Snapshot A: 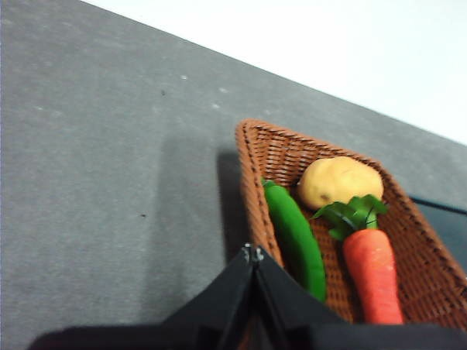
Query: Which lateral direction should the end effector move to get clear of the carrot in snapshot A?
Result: left
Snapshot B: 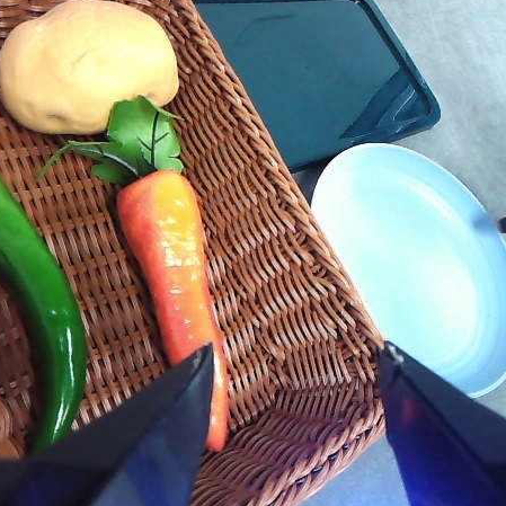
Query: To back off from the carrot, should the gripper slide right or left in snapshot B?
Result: right
